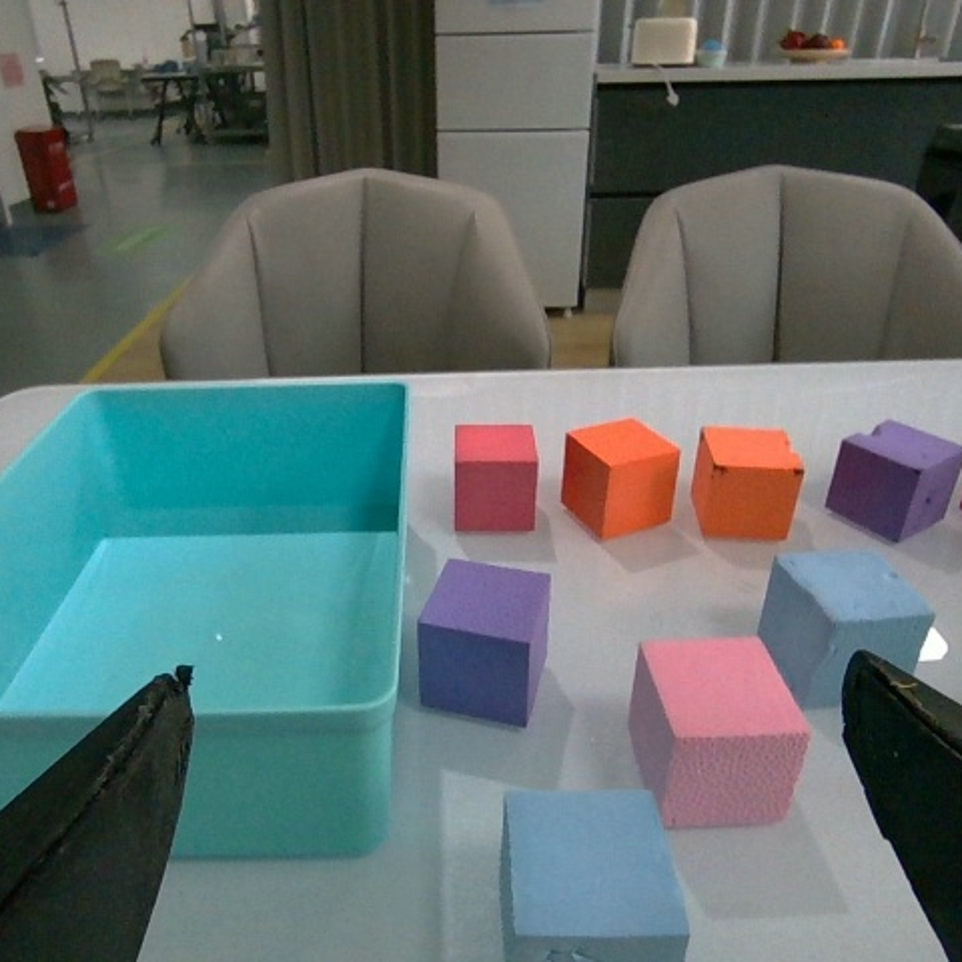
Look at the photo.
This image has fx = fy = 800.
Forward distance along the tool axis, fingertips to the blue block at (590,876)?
10.0 cm.
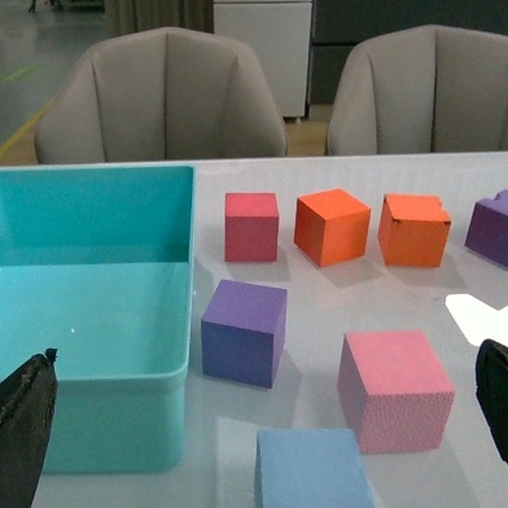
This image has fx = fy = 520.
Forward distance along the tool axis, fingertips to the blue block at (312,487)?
9.9 cm.
